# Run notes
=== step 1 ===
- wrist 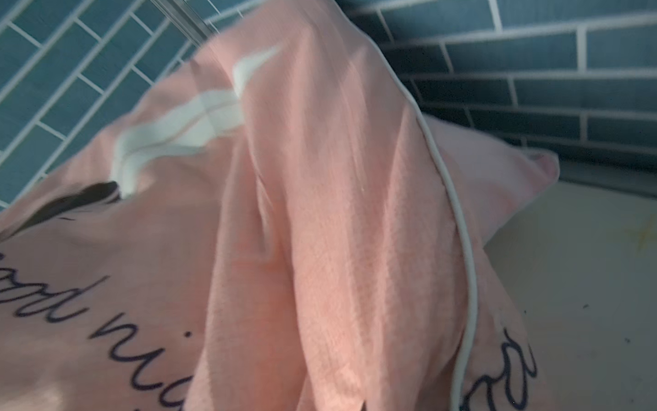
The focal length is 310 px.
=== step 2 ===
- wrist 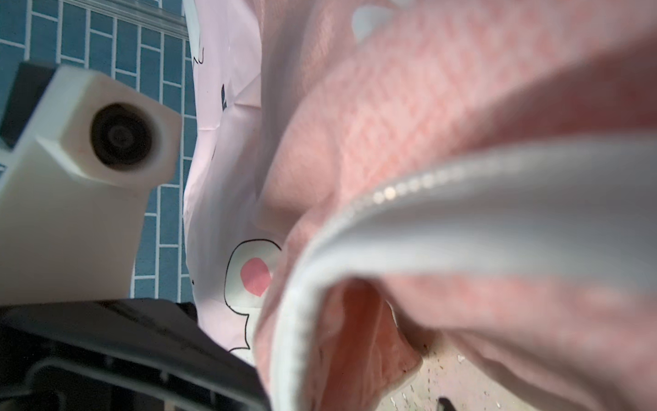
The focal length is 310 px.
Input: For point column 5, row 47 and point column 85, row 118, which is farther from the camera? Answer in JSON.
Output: {"result": "point column 5, row 47"}
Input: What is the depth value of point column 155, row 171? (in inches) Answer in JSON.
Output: {"result_in": 4.7}
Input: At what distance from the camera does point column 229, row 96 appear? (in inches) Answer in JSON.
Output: {"result_in": 13.1}
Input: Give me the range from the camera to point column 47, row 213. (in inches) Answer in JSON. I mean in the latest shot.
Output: {"result_in": 4.3}
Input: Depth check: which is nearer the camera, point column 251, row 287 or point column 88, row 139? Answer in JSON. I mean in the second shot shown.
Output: {"result": "point column 88, row 139"}
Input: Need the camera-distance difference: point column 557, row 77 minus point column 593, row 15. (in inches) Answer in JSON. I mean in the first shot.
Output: {"result_in": 2.1}
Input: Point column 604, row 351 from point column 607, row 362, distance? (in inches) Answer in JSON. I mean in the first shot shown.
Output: {"result_in": 0.3}
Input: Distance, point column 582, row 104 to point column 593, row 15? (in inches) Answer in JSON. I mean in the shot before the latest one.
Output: {"result_in": 3.2}
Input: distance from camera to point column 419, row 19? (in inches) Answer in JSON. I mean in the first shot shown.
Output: {"result_in": 11.7}
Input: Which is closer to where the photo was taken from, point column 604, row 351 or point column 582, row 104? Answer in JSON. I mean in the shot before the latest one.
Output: {"result": "point column 604, row 351"}
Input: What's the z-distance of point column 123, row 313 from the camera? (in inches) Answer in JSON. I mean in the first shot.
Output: {"result_in": 6.7}
